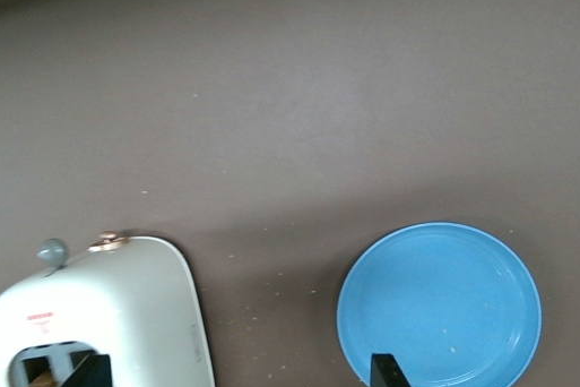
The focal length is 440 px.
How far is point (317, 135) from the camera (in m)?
0.458
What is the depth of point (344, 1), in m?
0.442
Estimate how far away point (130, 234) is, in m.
0.495
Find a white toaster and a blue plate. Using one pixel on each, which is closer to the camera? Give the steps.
White toaster: pixel (132, 317), depth ≈ 34.9 cm
Blue plate: pixel (440, 312), depth ≈ 45.3 cm
Compare the depths: 34.9 < 45.3
Closer to the camera: white toaster
